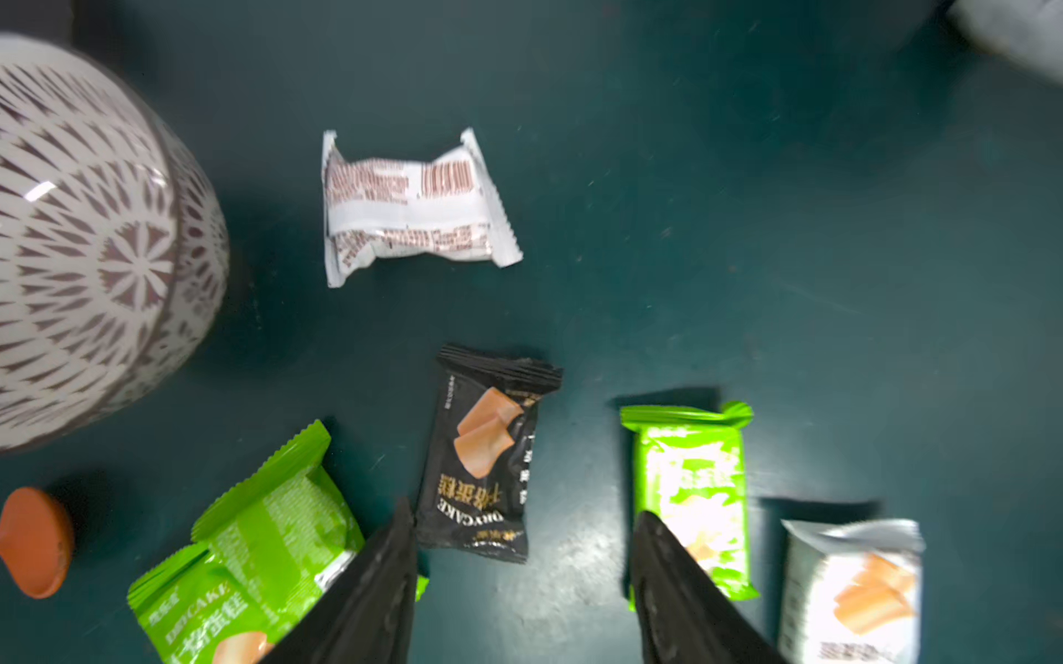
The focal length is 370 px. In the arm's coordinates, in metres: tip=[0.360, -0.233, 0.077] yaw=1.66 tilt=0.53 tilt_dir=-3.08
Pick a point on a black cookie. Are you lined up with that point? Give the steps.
Black cookie: pixel (486, 454)
Going straight down, the gripper lands at: (523, 461)
Gap right in the picture ≈ -0.015 m
Gap up in the picture ≈ 0.004 m
Picture right, in the arm's axes = (cos(yaw), sin(yaw)) = (cos(1.66), sin(1.66)) = (-0.089, 0.996)
Picture up, in the arm's axes = (-sin(yaw), cos(yaw)) = (-0.996, -0.089)
Move = gap right · picture right + gap up · picture up = -0.015 · (-0.089, 0.996) + 0.004 · (-0.996, -0.089) = (-0.003, -0.015) m
Goal = tip + move = (0.360, -0.233) + (-0.003, -0.015) = (0.357, -0.248) m
Distance to move = √((-0.003)² + (-0.015)²) = 0.015 m
Lined up (within 0.02 m)? 0.015 < 0.02, so yes
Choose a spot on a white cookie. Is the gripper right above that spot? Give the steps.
White cookie: pixel (408, 206)
Going straight down, the gripper lands at: (523, 461)
Gap right in the picture ≈ -0.045 m
Gap up in the picture ≈ 0.095 m
Picture right, in the arm's axes = (cos(yaw), sin(yaw)) = (cos(1.66), sin(1.66)) = (-0.089, 0.996)
Picture up, in the arm's axes = (-sin(yaw), cos(yaw)) = (-0.996, -0.089)
Move = gap right · picture right + gap up · picture up = -0.045 · (-0.089, 0.996) + 0.095 · (-0.996, -0.089) = (-0.091, -0.053) m
Goal = tip + move = (0.360, -0.233) + (-0.091, -0.053) = (0.269, -0.286) m
Distance to move = √((-0.091)² + (-0.053)²) = 0.105 m
Lined up (within 0.02 m)? 0.105 ≥ 0.02, so no
